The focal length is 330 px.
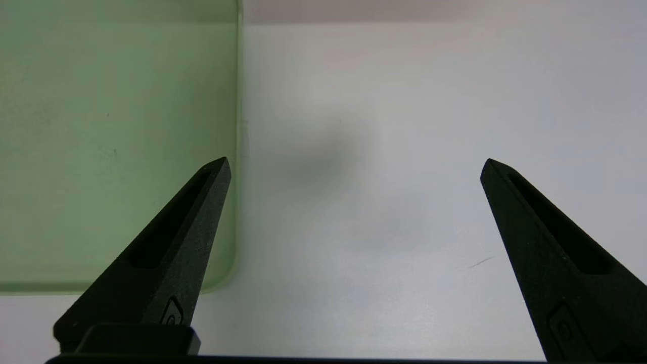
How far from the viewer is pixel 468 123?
0.28 m

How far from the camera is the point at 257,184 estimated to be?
0.28 m

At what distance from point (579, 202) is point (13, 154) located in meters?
0.48

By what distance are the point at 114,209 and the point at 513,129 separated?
0.34m

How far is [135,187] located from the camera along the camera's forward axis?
27.3 centimetres

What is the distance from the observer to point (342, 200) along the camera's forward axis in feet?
0.90

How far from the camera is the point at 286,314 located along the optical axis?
26.8 cm

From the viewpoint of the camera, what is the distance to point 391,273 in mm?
270

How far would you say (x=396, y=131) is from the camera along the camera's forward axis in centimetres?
27.8

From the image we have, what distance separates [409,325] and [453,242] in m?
0.08

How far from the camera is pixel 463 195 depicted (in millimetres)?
274

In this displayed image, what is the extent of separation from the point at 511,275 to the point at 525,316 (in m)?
0.03

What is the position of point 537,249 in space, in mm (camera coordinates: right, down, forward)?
(51, 16, 79)

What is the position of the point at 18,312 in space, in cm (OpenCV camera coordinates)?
(-25.2, 10.5, 26.7)

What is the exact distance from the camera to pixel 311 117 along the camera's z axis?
0.915 feet

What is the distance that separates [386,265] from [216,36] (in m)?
0.24

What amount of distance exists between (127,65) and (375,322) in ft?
0.99

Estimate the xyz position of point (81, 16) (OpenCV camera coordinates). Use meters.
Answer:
(-0.213, -0.146, 0.283)
